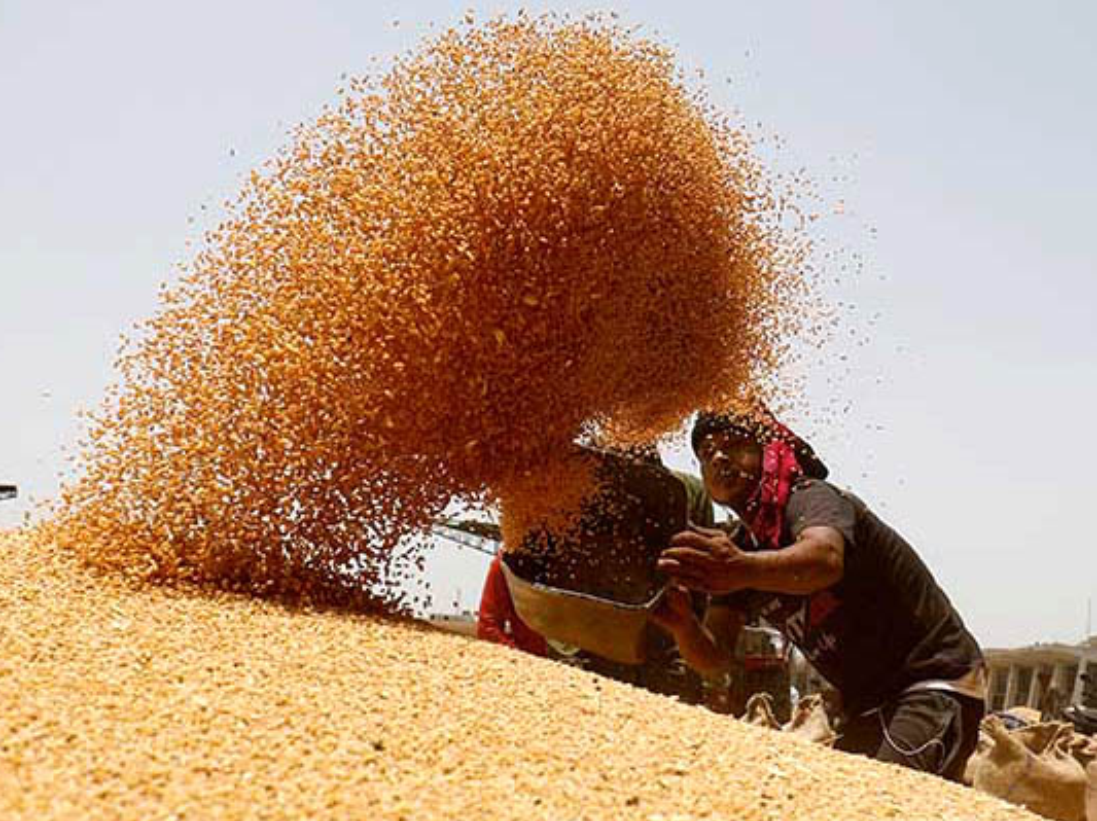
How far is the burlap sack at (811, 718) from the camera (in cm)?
407.0
